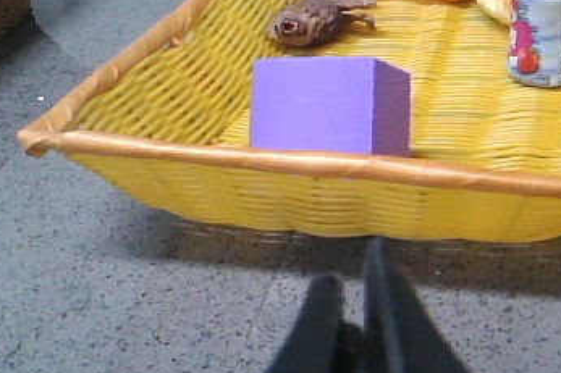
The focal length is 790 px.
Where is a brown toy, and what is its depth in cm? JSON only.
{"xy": [316, 15], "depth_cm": 54.8}
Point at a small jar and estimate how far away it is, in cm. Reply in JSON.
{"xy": [548, 13], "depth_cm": 46.3}
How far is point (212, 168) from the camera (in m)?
0.338
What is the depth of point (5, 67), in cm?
60.2
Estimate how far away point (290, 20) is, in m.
0.541
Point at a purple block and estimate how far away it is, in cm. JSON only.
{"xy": [327, 107], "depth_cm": 34.7}
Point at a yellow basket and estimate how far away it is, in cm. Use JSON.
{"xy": [367, 170], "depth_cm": 31.6}
